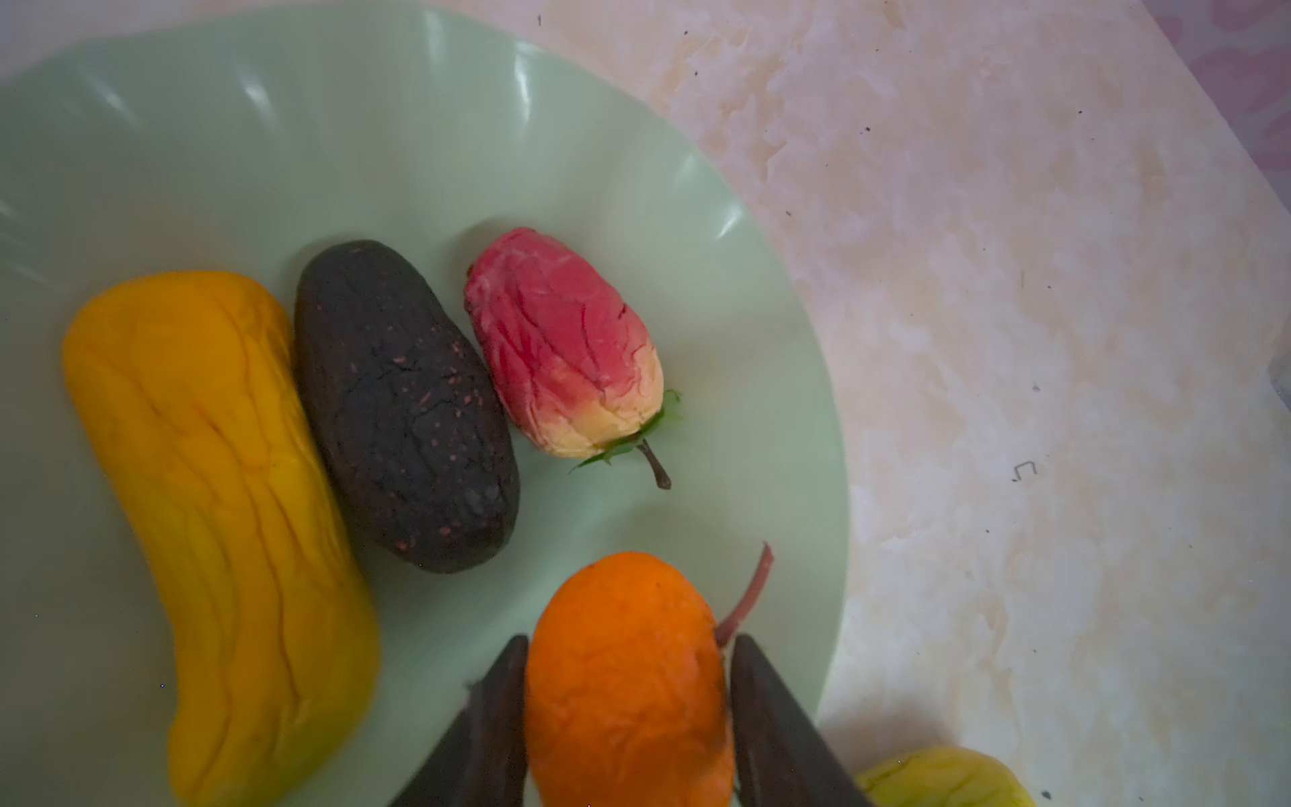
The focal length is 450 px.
Compute the norm of the vector from the dark avocado near column 405, row 415 to the yellow gourd near column 177, row 348. Roughly is fine. Roughly 5 cm in a straight line.
Compute the norm of the vector from the pale green fruit bowl near column 235, row 141 to the small orange near column 629, row 741. Roughly is fine. Roughly 16 cm in a straight line.
Measure the dark avocado for me, longest side. Roughly is fine. Looks like 9 cm.
Please report the distance between the lens and the small orange. Roughly is fine. About 7 cm.
